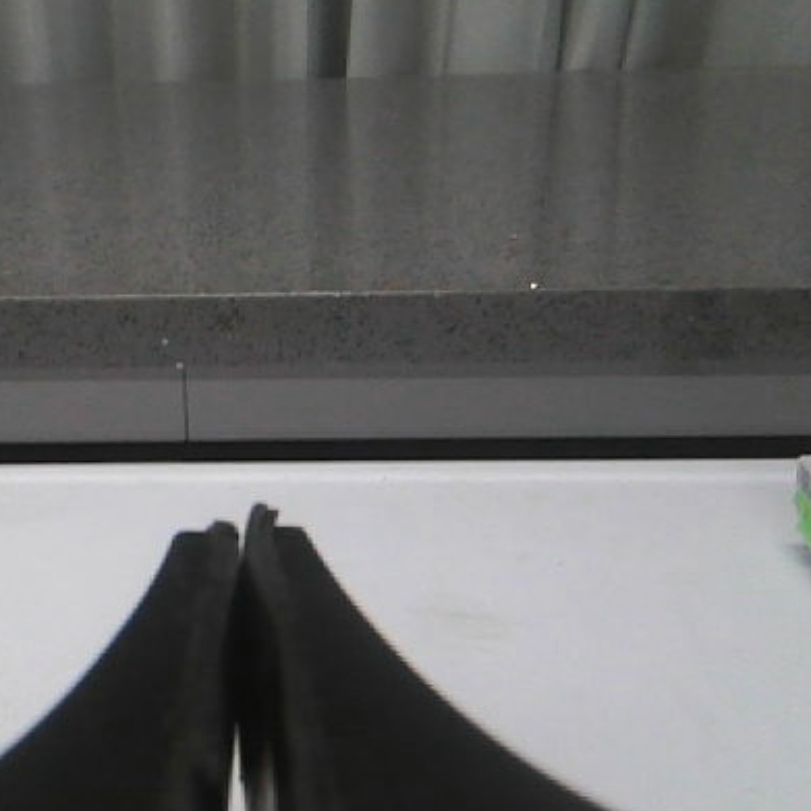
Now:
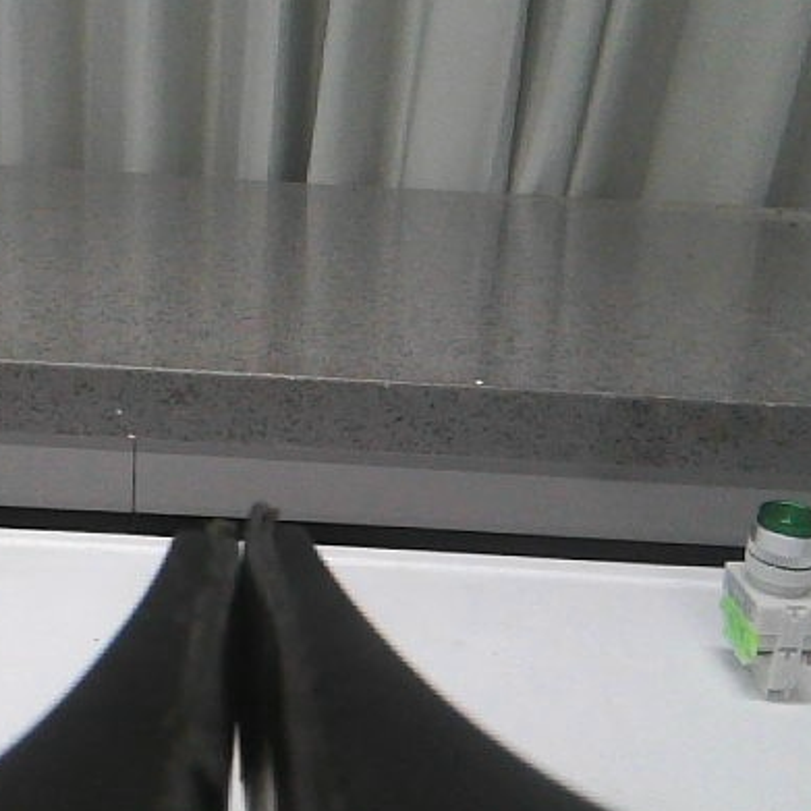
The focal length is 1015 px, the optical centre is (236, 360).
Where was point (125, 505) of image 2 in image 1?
[178, 434]
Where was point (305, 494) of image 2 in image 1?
[359, 411]
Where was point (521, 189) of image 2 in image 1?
[573, 66]
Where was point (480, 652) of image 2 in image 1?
[545, 561]
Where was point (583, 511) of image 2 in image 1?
[649, 409]
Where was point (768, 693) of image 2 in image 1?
out of view
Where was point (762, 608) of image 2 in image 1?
out of view
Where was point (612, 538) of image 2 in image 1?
[680, 434]
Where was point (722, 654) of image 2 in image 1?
[798, 550]
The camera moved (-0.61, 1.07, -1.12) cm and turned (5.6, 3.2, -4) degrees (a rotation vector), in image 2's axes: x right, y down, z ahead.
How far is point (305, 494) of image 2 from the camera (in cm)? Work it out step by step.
Match in image 1: (359, 411)
Lens distortion: small
Without the rotation = (359, 411) rotated by (-5.6, -3.2, 4) degrees = (295, 517)
Shift in y = 517 - 494 = 23 px
Pixels from centre = 517 - 360 = 157 px
Depth = (focal length * move down - pixels from centre * move ahead) / shift = (1015 * 1.07 - 157 * (-1.12)) / 23 = (1086.05 - (-175.84)) / 23 = 1261.89 / 23 = 54.9 cm
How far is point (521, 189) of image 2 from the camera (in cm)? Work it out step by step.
Match in image 1: (573, 66)
Lens distortion: small
Without the rotation = (573, 66) rotated by (-5.6, -3.2, 4) degrees = (520, 196)
Shift in y = 196 - 189 = 7 px, too small to triangulate
Depth by eye ~ 110.9 cm
